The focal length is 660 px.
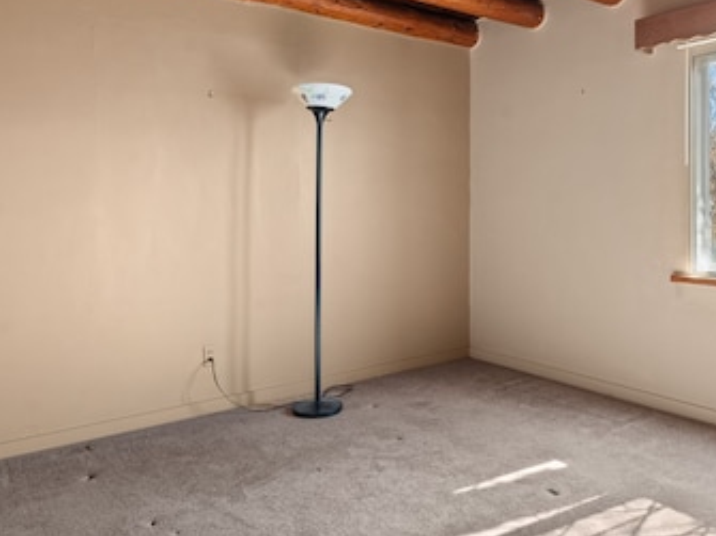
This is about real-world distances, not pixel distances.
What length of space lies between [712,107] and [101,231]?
10.3 ft

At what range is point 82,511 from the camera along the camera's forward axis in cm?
268

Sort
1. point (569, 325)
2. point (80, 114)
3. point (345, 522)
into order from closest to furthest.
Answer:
point (345, 522) < point (80, 114) < point (569, 325)

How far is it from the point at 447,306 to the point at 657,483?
2.16 meters

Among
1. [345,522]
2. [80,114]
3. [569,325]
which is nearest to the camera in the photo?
[345,522]

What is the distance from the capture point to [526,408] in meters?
3.60

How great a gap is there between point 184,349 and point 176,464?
0.74 meters

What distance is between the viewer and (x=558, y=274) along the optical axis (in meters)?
3.98

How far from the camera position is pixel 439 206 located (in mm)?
4502

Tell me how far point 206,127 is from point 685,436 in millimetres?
2888

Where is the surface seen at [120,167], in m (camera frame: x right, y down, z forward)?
(-1.16, -0.51, 3.41)

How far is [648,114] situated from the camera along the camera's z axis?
335 cm

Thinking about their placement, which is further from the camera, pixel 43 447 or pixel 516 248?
pixel 516 248

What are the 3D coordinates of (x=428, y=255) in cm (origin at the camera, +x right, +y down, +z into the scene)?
(49, -10, 450)

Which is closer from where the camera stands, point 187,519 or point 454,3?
point 187,519

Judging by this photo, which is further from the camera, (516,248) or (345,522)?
(516,248)

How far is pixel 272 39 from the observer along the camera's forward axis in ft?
12.3

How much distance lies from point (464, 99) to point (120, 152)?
2.31 meters

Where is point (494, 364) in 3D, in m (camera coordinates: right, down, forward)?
(0.95, 0.65, 4.52)

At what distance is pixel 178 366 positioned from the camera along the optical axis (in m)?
3.67

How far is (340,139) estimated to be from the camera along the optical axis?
4.07m

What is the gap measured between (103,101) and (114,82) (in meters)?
0.11

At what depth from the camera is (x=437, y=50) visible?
14.3 ft
